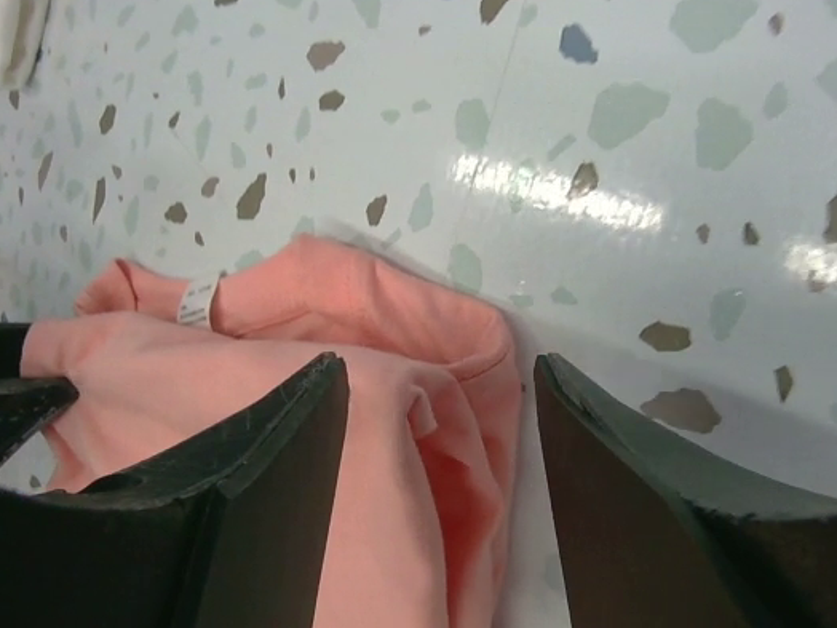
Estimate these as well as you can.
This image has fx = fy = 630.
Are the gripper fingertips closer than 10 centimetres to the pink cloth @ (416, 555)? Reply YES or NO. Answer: YES.
